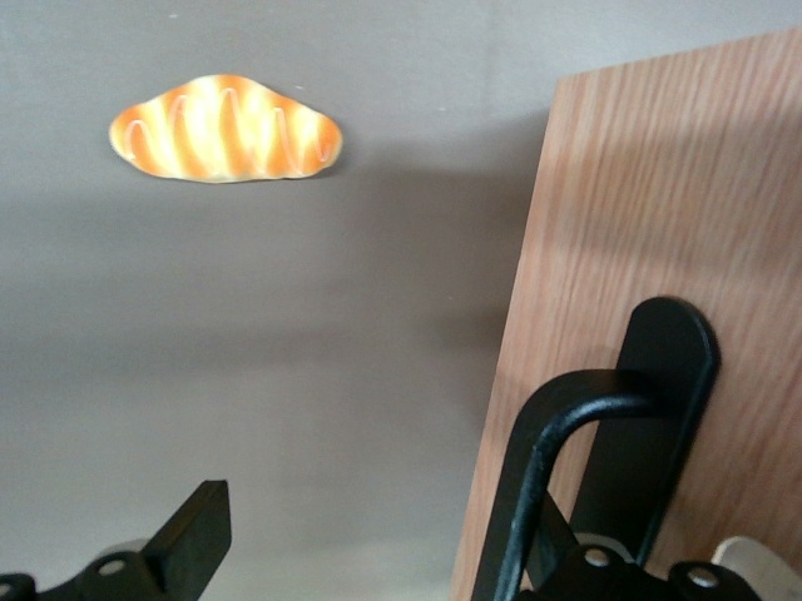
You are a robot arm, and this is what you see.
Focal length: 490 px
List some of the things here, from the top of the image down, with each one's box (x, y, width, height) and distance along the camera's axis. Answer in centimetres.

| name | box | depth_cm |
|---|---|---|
| wooden board | [451, 29, 351, 571] | 14.2 |
| orange toy bread | [109, 75, 233, 108] | 28.4 |

